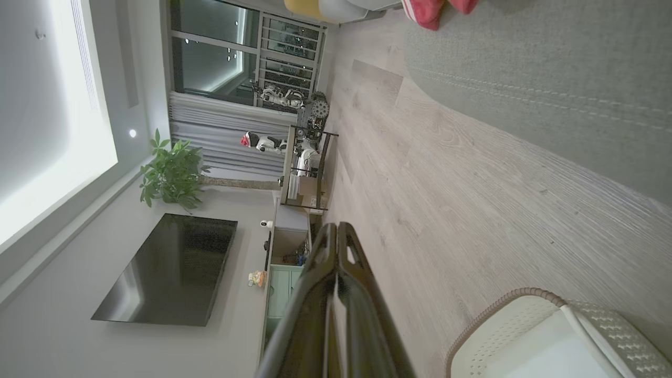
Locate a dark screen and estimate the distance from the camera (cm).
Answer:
(168,268), 213.2 cm

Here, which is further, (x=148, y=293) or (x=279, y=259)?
(x=279, y=259)

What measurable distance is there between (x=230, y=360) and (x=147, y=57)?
11.623 feet

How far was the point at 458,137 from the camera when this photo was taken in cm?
78.6

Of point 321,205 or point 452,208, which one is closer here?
point 452,208

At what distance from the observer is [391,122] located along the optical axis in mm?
1298

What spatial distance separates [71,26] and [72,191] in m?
1.55

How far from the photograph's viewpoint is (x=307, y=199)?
259.2 cm

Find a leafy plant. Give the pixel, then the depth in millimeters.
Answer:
[171, 174], 2771 millimeters

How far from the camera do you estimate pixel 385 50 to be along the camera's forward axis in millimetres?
1527

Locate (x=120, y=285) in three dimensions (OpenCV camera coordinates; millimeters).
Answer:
(-1606, 721, 1928)

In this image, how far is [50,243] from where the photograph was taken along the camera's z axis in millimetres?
2217

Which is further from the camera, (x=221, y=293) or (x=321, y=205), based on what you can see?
(x=321, y=205)

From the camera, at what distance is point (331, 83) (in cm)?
333.2

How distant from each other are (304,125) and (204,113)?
1.39m

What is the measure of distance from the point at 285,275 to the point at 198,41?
3.39 meters

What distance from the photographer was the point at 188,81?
371.9 cm

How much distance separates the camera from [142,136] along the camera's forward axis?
3.51m

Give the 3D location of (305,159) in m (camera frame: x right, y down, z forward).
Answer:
(-0.371, -0.369, 3.280)
